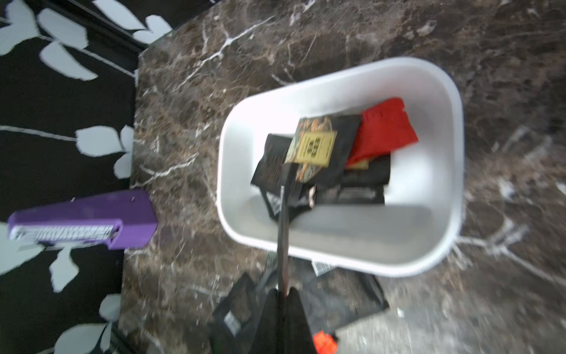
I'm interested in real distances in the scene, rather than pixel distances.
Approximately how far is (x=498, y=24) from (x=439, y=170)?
0.133 meters

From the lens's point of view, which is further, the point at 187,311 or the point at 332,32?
the point at 187,311

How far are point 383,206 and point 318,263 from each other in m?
0.097

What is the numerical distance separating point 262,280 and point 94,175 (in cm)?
51.2

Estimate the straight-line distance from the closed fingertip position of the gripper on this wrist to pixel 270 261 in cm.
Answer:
20.4

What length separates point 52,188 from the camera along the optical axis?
0.443m

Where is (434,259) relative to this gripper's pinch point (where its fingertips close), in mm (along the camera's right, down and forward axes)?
(109, 1, 45)

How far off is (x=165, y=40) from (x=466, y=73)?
22.79 inches

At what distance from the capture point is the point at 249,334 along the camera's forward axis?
0.929 ft

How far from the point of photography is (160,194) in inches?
17.79

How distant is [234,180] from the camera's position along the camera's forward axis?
0.901 ft

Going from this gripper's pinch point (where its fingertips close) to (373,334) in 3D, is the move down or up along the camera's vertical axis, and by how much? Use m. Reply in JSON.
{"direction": "down", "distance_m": 0.105}

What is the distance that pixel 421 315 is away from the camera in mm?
195

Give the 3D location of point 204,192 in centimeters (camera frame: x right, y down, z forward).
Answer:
(-14.3, 1.9, 37.3)

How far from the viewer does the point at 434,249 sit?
0.142 meters

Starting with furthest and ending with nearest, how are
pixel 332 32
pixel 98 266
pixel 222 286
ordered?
pixel 98 266
pixel 222 286
pixel 332 32

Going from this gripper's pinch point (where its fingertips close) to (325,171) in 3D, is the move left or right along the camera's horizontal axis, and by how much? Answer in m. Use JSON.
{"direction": "right", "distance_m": 0.049}

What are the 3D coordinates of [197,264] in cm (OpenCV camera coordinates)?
(-15.5, 14.5, 37.3)

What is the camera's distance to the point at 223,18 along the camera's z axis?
37.0 cm

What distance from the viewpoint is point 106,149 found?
51.6cm

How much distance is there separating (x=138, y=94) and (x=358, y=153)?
23.55 inches

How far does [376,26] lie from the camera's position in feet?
0.756

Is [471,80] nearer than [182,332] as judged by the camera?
Yes

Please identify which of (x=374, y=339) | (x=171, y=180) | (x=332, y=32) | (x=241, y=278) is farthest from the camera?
(x=171, y=180)

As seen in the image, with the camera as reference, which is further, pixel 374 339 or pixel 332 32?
pixel 332 32

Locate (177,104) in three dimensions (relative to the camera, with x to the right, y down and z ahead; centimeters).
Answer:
(-22.5, -15.6, 43.5)

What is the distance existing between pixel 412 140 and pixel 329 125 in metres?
0.082
